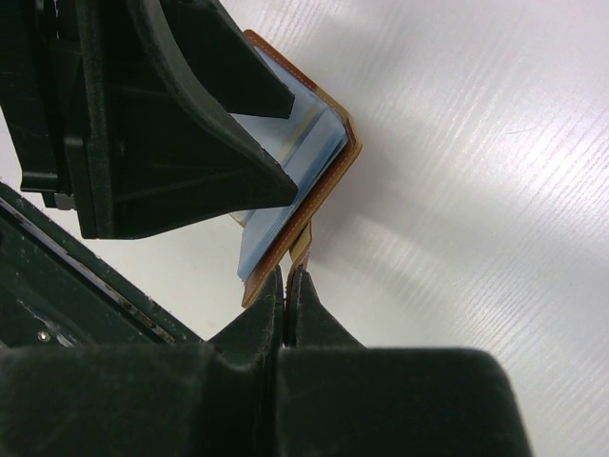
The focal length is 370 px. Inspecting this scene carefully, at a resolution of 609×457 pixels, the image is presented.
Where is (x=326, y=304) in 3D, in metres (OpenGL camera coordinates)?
(0.013, -0.049, -0.250)

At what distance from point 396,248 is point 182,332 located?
0.613ft

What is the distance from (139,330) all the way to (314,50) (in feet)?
0.857

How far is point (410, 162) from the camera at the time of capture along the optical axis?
0.215m

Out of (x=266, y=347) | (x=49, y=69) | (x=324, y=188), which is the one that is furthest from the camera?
(x=324, y=188)

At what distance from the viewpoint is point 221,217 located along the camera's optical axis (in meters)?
0.265

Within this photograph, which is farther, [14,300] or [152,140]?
[14,300]

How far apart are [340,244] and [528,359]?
0.420 ft

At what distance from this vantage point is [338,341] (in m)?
0.081

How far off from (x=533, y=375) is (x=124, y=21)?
0.833 feet

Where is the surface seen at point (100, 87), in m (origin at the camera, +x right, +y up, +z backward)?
(-0.049, 0.034, -0.088)

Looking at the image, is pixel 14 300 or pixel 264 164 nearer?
pixel 264 164

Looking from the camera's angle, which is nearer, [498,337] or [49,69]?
[49,69]

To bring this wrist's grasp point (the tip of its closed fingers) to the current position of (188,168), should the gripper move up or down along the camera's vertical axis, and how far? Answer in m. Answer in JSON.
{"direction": "up", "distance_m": 0.041}

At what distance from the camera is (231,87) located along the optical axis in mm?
183

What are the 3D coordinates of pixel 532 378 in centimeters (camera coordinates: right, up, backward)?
(13.1, -8.6, -21.5)

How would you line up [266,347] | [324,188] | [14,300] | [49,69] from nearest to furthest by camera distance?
[266,347] < [49,69] < [324,188] < [14,300]

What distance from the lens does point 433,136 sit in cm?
20.8

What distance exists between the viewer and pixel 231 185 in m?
0.149

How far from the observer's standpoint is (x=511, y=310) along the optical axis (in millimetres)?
212

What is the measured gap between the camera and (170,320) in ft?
0.994

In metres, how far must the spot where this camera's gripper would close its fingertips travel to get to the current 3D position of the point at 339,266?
0.097

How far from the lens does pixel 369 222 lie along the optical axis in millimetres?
230

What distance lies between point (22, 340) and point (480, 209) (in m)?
0.429

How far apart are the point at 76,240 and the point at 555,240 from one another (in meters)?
0.354

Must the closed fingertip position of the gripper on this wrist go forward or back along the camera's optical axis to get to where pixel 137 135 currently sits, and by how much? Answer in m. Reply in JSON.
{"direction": "back", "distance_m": 0.035}

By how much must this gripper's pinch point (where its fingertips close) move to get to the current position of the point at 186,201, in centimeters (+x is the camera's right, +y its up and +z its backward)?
(-4.2, 3.1, 0.2)
